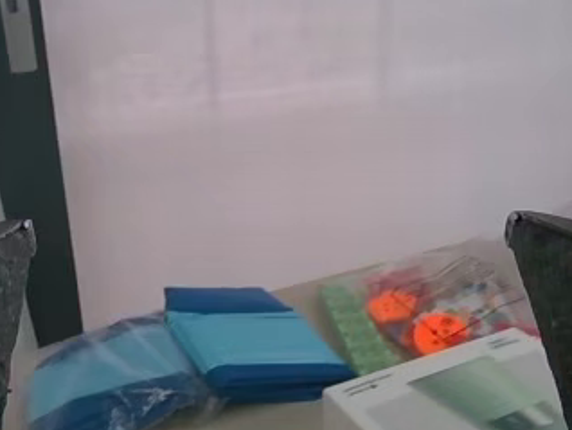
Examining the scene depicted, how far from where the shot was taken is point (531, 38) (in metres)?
0.949

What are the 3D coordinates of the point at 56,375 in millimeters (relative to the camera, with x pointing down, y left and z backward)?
(121, 174, -527)

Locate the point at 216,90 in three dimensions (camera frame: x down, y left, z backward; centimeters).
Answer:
(-13.7, 7.8, -77.0)

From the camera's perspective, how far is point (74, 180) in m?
0.721

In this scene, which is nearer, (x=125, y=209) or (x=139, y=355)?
(x=139, y=355)

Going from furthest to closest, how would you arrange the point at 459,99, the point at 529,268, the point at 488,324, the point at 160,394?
the point at 459,99 > the point at 488,324 > the point at 160,394 > the point at 529,268

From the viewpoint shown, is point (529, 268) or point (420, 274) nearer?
point (529, 268)

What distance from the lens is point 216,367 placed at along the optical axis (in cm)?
50.5

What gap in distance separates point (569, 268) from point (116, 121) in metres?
0.676

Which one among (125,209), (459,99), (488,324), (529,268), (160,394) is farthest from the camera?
(459,99)

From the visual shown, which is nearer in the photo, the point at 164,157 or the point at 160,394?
the point at 160,394

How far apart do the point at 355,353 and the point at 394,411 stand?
0.601 feet

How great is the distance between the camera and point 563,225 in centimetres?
9.8

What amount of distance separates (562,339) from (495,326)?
524 millimetres

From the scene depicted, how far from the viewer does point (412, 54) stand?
2.865ft

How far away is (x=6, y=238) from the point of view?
0.295 feet

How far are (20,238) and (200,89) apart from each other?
682 millimetres

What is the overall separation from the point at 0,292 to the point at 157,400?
421 millimetres

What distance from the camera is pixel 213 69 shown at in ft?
2.494

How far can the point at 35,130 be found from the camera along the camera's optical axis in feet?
2.174

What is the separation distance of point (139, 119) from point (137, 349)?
29.2 centimetres

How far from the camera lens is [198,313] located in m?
0.563

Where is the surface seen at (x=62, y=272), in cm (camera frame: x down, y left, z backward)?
(5.8, 23.1, -71.4)
